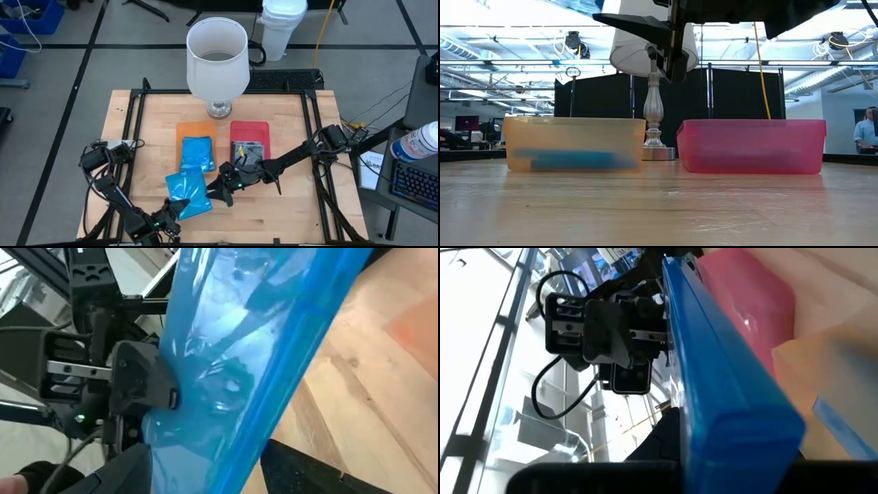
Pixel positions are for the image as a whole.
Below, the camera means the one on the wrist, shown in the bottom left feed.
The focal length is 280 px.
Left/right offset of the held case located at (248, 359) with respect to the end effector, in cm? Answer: The horizontal offset in the image from the tool tip to the held case located at (248, 359) is 1.3 cm to the right.
